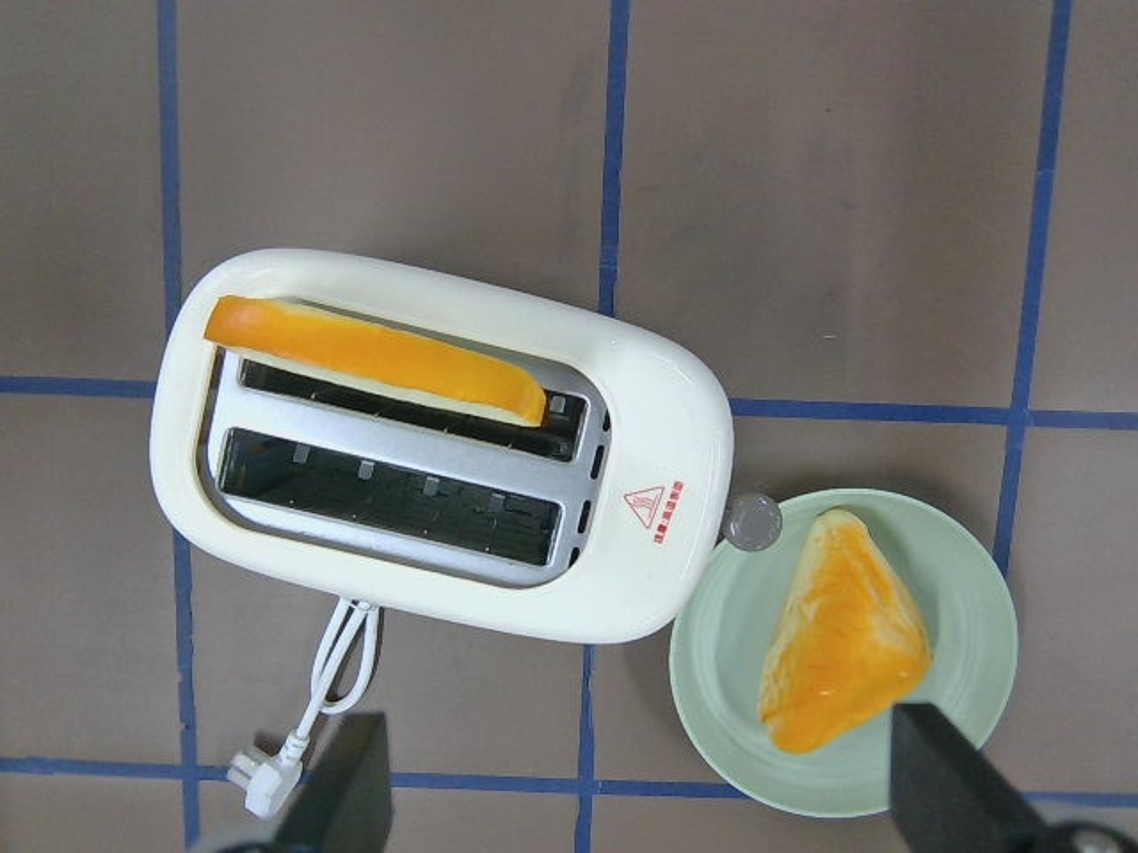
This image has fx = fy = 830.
> How wide must the gripper open to fit around the toaster at (x=566, y=528) (centimeters)?
12.9
> If I'm looking through this camera, how far away is the toaster at (x=566, y=528) (centimeters)?
31.9
> In the real world, how long is the toaster at (x=566, y=528) (centimeters)?
21.9
